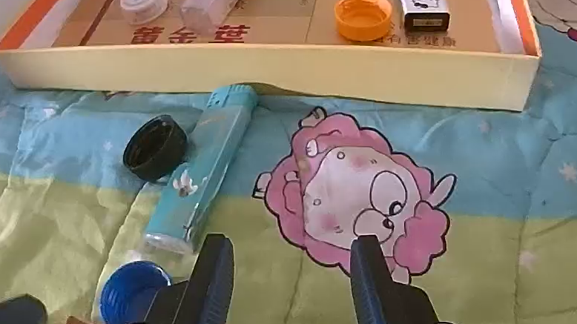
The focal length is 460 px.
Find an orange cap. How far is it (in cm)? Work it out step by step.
Location: (363, 14)
Endpoints: (335, 17), (391, 17)
Span in the image = 391 - 335 = 56 px
True span ≈ 3.0 cm
Distance from the camera = focal length × true span / span in the image = 460 × 3.0 / 56 = 24.6 cm
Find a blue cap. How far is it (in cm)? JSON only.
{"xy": [127, 292], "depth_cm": 15.7}
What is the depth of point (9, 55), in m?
0.231
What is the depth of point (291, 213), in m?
0.177
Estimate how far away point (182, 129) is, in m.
0.196
